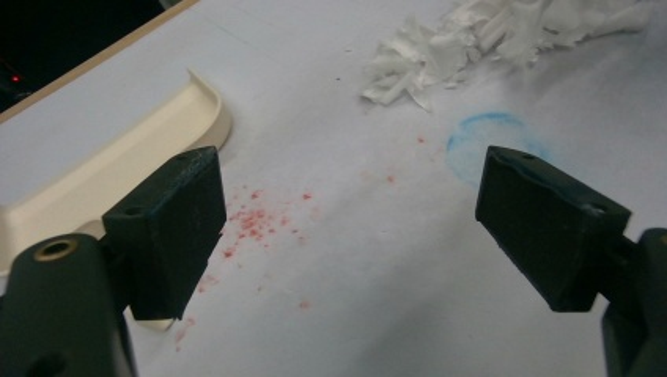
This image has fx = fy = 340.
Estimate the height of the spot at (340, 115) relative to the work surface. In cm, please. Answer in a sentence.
Its height is 0.0 cm.
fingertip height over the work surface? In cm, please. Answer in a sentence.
The tips are 6.0 cm up.
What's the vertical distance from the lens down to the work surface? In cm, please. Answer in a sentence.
It's 14.2 cm up.
